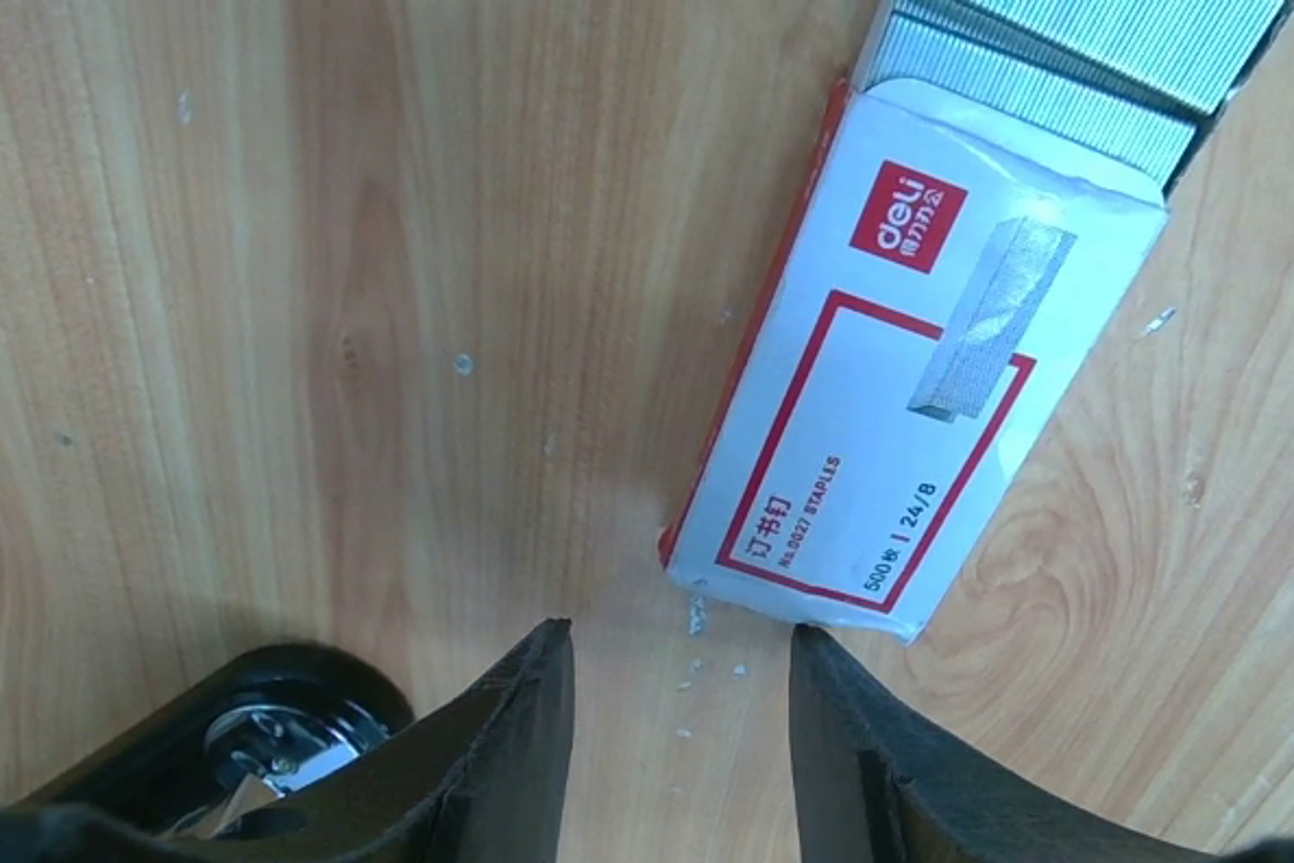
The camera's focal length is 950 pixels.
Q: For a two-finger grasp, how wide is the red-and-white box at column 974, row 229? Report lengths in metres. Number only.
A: 0.039
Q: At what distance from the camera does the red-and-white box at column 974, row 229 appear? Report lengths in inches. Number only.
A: 4.1
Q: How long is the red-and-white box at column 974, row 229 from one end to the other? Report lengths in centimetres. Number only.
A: 6.9
